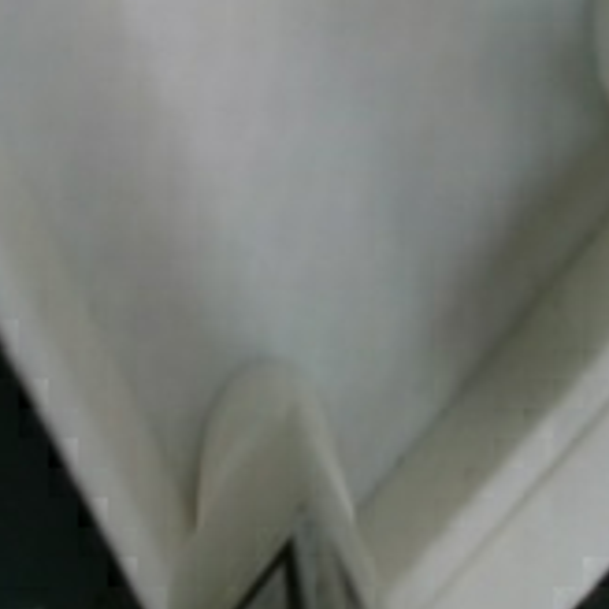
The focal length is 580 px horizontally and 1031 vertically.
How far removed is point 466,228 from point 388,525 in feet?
0.152

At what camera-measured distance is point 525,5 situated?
0.464 ft

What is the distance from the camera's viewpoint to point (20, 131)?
13.1 cm

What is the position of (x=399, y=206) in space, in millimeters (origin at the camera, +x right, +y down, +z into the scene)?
(23, -14, 145)

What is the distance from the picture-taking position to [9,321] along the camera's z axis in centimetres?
11.0

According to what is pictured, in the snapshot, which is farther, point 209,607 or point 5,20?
point 5,20

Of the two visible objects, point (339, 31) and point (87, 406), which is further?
point (339, 31)

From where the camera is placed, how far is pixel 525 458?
12.8cm

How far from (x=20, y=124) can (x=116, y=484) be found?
0.051 meters

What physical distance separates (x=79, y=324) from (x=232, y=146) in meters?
0.040

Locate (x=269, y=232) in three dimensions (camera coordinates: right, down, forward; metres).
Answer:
(-0.008, -0.010, 0.141)

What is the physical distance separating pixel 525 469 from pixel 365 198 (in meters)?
0.051

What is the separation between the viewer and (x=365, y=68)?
0.139 m

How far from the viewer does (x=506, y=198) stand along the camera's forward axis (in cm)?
14.7

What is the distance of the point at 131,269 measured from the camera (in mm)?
138

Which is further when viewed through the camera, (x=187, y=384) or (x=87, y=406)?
(x=187, y=384)

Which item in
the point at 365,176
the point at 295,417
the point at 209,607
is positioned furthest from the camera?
the point at 365,176

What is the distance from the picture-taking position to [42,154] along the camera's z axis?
0.132 m

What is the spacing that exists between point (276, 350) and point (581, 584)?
0.255 ft

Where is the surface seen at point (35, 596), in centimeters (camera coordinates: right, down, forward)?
(-6.7, 4.1, 14.8)

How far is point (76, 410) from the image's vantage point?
11.4cm

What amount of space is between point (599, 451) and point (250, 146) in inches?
3.47

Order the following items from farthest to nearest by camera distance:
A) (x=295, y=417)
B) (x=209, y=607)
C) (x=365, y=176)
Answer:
(x=365, y=176)
(x=295, y=417)
(x=209, y=607)
